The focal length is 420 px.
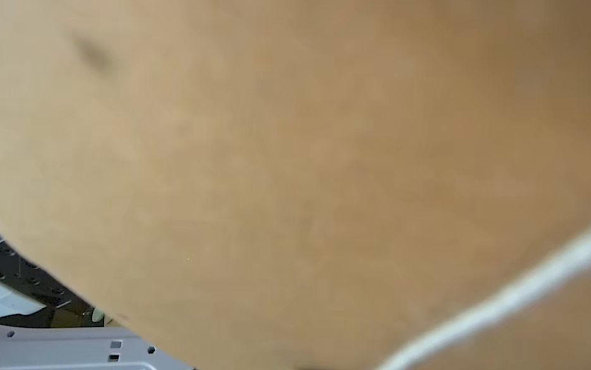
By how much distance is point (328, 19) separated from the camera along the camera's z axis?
1.50 inches

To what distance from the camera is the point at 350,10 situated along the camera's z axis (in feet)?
0.12

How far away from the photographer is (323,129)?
1.75 inches

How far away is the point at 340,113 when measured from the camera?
4.3cm
